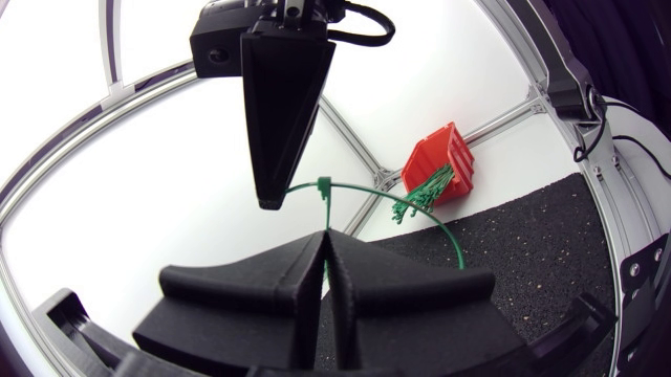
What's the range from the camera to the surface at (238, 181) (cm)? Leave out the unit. 66.8
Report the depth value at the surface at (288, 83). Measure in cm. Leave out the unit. 11.6
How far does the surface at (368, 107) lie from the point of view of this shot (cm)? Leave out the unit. 86.4
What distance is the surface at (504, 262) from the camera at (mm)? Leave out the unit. 251
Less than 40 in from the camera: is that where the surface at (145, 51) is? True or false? true
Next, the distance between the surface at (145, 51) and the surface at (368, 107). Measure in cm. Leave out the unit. 81.9
